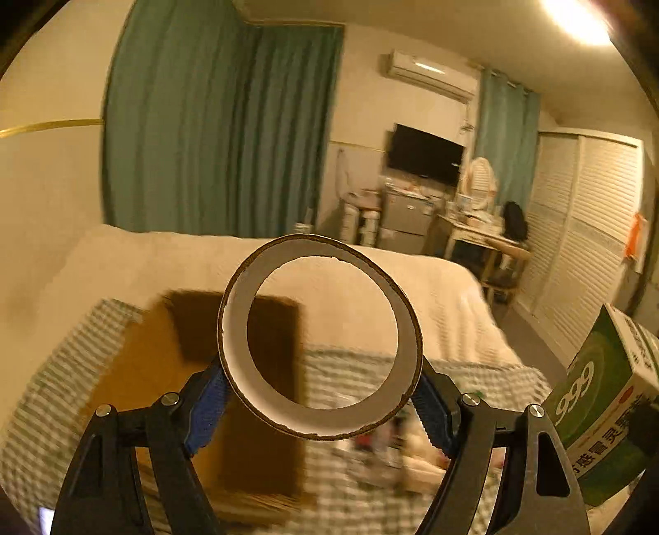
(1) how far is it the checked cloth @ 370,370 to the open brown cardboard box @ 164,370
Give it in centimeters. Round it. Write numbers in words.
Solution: thirty-six centimetres
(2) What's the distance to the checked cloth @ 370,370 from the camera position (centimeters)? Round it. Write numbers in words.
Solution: forty-four centimetres
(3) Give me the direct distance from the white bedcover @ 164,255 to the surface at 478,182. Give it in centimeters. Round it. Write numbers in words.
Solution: two hundred sixty-six centimetres
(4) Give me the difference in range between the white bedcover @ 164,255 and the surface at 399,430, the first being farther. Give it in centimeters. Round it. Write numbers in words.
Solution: twenty-seven centimetres
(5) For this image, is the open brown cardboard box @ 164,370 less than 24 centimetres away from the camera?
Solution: nope
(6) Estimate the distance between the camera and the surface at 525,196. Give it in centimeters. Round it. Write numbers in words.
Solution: two hundred five centimetres
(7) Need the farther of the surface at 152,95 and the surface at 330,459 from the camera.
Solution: the surface at 152,95
